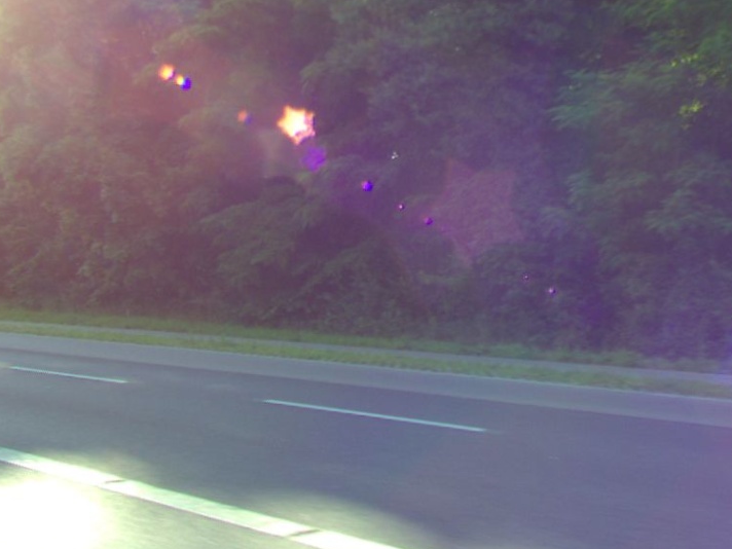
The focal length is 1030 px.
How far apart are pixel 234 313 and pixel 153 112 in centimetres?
778

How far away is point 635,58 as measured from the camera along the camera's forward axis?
65.3 feet

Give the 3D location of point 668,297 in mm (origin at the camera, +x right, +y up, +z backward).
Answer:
(5101, -389, -16829)

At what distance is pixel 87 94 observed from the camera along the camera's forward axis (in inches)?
1089

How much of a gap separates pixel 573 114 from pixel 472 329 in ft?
17.8

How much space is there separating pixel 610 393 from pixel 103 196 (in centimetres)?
1708

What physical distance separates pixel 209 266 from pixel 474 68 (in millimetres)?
10735

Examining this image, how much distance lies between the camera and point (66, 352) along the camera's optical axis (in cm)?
1809

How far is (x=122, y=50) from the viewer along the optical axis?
96.4 feet

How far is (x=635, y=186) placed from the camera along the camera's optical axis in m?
16.8

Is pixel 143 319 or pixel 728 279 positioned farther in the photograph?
pixel 143 319

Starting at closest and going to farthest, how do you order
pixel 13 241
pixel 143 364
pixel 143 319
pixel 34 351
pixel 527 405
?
pixel 527 405 < pixel 143 364 < pixel 34 351 < pixel 143 319 < pixel 13 241

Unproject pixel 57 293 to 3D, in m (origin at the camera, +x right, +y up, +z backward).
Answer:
(-9.68, -0.57, -33.91)

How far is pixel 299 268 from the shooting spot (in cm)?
2534

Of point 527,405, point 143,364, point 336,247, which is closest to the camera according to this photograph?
point 527,405

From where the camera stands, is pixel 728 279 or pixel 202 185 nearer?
pixel 728 279

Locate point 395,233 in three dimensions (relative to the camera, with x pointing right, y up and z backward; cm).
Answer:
(73, 93, -2447)

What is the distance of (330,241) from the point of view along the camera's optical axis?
25.6 metres

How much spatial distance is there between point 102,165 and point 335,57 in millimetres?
6432

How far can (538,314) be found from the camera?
66.8 ft

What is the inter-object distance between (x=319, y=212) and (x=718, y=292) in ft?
32.5

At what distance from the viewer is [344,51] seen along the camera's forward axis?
2063 cm

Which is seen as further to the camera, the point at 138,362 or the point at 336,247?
the point at 336,247
